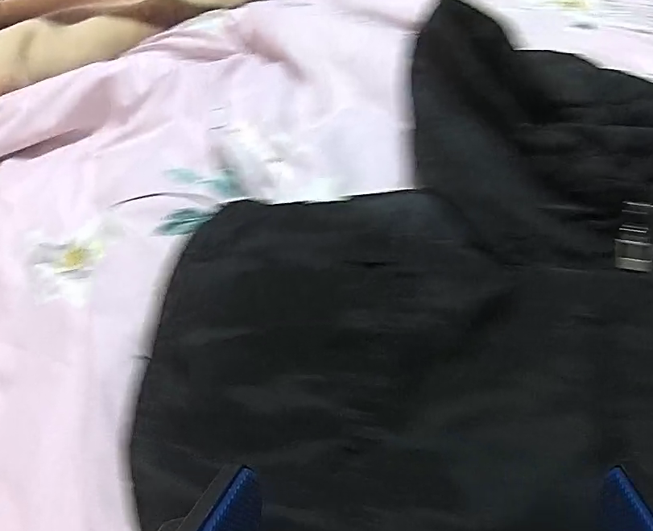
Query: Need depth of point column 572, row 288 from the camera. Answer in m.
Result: 0.199 m
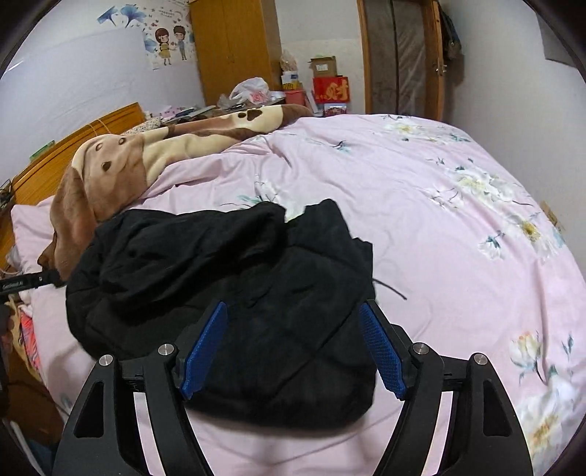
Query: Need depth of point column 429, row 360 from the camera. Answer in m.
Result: 0.065 m
